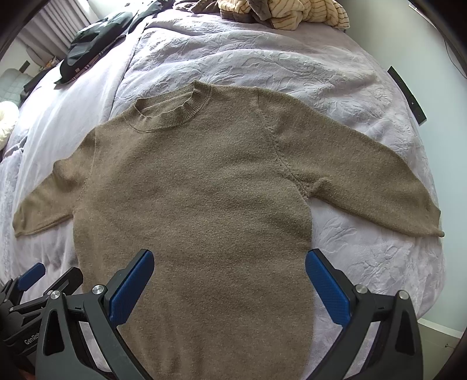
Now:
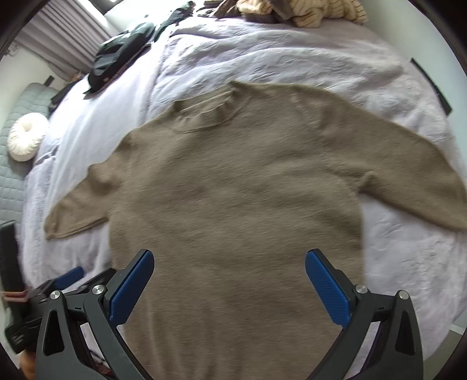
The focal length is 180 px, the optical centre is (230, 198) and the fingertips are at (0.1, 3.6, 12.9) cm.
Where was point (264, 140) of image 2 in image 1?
[220, 142]
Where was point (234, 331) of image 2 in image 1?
[191, 325]
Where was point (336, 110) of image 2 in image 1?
[296, 115]
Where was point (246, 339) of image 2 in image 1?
[203, 332]
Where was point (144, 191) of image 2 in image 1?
[105, 189]
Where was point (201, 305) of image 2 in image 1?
[159, 300]
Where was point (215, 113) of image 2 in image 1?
[175, 114]
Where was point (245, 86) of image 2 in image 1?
[207, 88]
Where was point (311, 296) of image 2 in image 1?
[261, 293]
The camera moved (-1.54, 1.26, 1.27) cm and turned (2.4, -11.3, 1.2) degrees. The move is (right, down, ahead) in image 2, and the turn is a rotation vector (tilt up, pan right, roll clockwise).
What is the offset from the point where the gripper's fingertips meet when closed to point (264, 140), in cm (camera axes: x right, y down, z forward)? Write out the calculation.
Match in image 1: (220, 142)
Lens distortion: too large to triangulate
Depth by eye ≈ 24.8 cm
Right of the camera ≈ 5.0 cm
Down from the camera ≈ -8.5 cm
Offset = (right, down, depth) - fingertips = (5.0, -8.5, 24.8) - (0.1, 3.6, 12.9) = (4.9, -12.1, 11.9) cm
Between the fingers? no
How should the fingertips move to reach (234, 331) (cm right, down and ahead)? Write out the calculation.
Match in image 1: (191, 325)
Lens distortion: too large to triangulate
Depth by eye ≈ 19.2 cm
Right of the camera ≈ 0.5 cm
Down from the camera ≈ 17.7 cm
Offset = (right, down, depth) - fingertips = (0.5, 17.7, 19.2) - (0.1, 3.6, 12.9) = (0.4, 14.1, 6.3) cm
Between the fingers? no
